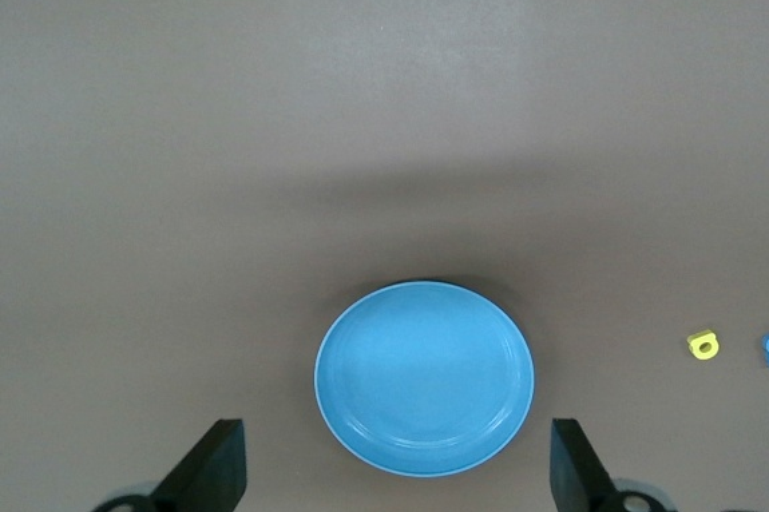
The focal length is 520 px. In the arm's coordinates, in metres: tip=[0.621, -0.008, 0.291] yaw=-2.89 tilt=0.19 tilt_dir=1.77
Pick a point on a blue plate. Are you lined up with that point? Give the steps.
Blue plate: pixel (425, 374)
Where the gripper would land: (423, 210)
Gap right in the picture ~ -0.001 m
Gap up in the picture ~ -0.156 m
Picture right, in the arm's axes = (cos(yaw), sin(yaw)) = (cos(-2.89), sin(-2.89)) = (-0.969, -0.249)
Picture up, in the arm's axes = (-sin(yaw), cos(yaw)) = (0.249, -0.969)
Move = gap right * picture right + gap up * picture up = -0.001 * (-0.969, -0.249) + (-0.156) * (0.249, -0.969) = (-0.038, 0.151) m
Target = tip + move = (0.621, -0.008) + (-0.038, 0.151) = (0.583, 0.143) m
Length of the move = sqrt((-0.038)**2 + 0.151**2) = 0.156 m
Lined up (within 0.02 m)? 0.156 >= 0.02, so no
